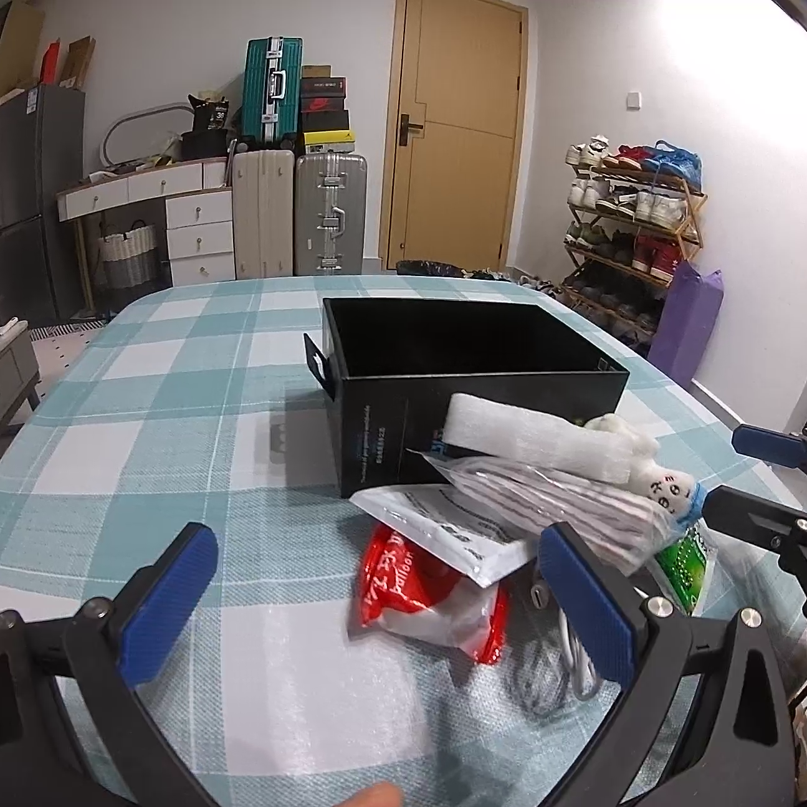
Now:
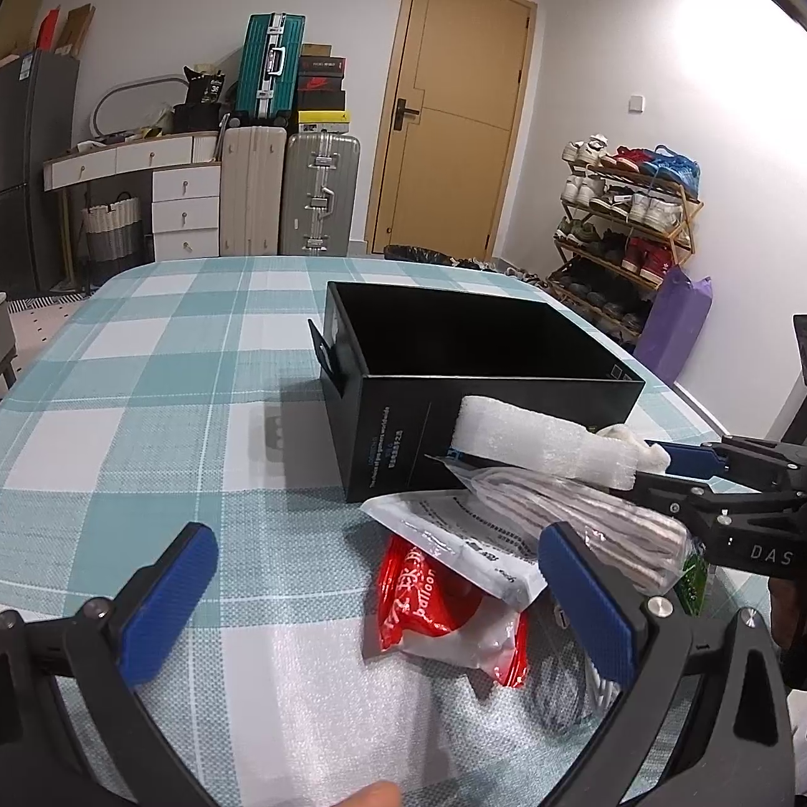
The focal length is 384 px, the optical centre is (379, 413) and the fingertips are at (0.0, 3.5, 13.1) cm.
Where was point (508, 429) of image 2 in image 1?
[484, 421]
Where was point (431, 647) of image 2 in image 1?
[409, 624]
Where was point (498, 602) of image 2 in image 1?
[472, 582]
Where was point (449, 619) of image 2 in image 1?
[425, 596]
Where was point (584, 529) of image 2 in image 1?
[557, 512]
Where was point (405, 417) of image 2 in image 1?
[388, 415]
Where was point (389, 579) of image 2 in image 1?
[371, 561]
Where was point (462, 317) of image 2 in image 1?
[454, 323]
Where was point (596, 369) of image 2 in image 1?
[583, 363]
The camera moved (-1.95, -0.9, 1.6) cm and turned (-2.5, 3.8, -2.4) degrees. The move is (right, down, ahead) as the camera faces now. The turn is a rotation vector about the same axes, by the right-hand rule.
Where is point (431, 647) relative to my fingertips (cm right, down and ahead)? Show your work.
Same point in image 1: (409, 624)
Lens distortion: too large to triangulate
Estimated depth: about 11.9 cm
Right of the camera: about 1.9 cm
Down from the camera: about 8.5 cm
From the fingertips = (right, down, depth) - fingertips = (1.9, 8.5, 11.9) - (0.0, 3.5, 13.1) = (1.9, 5.0, -1.2) cm
Between the fingers? no
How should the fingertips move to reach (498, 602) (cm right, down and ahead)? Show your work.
Same point in image 1: (472, 582)
Lens distortion: too large to triangulate
Estimated depth: about 12.8 cm
Right of the camera: about 4.5 cm
Down from the camera: about 7.2 cm
From the fingertips = (right, down, depth) - fingertips = (4.5, 7.2, 12.8) - (0.0, 3.5, 13.1) = (4.5, 3.7, -0.3) cm
Between the fingers? no
